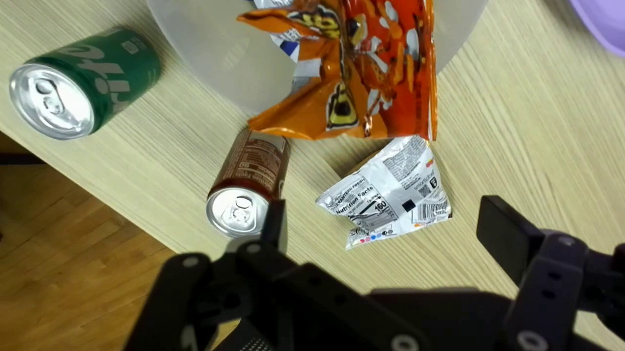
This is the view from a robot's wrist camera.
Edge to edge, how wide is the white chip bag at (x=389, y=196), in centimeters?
11.4
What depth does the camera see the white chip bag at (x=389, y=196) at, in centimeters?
35.6
